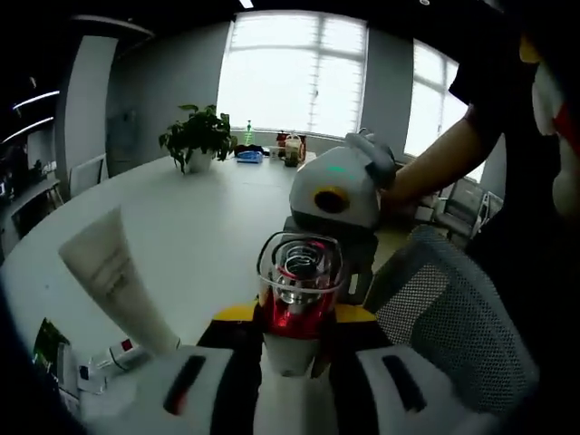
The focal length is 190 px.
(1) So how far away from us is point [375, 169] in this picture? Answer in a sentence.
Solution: Point [375, 169] lies at roughly 0.131 m from the camera.
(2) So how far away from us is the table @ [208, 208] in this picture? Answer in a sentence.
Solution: The table @ [208, 208] lies at roughly 0.504 m from the camera.
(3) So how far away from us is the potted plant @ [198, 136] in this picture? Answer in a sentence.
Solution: The potted plant @ [198, 136] lies at roughly 0.699 m from the camera.
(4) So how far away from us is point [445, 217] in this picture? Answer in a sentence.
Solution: Point [445, 217] lies at roughly 1.689 m from the camera.
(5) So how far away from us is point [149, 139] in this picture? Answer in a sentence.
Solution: Point [149, 139] lies at roughly 2.109 m from the camera.
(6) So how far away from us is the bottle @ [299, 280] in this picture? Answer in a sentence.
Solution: The bottle @ [299, 280] lies at roughly 0.085 m from the camera.
